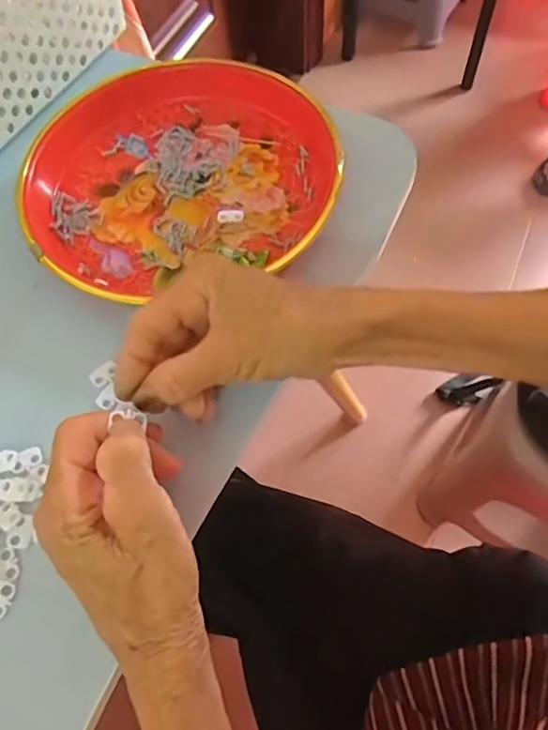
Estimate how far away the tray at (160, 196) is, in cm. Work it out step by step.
Edges: (18, 180), (343, 180)
Real size ≈ 23.1 cm
Apparent size = 343 − 18 = 325 px
Focal length ≈ 550 px
Depth = focal length × real size ÷ apparent size = 550 × 23.1 ÷ 325 = 39.1 cm
